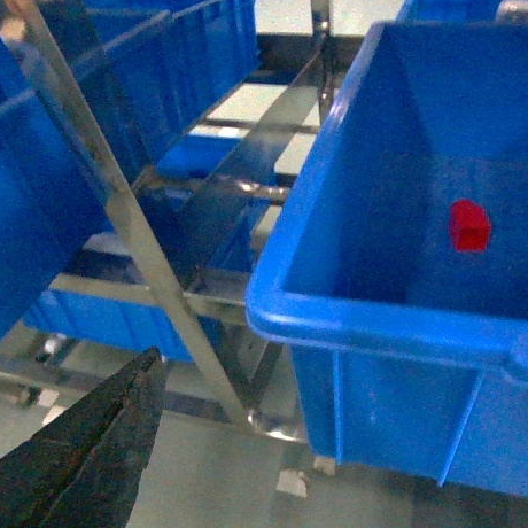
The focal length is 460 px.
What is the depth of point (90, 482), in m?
0.074
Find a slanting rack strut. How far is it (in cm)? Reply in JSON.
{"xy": [111, 194], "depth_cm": 36.2}
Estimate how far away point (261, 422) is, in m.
0.775
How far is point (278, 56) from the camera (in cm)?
100.8
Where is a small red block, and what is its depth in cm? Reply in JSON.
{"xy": [470, 225], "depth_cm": 46.5}
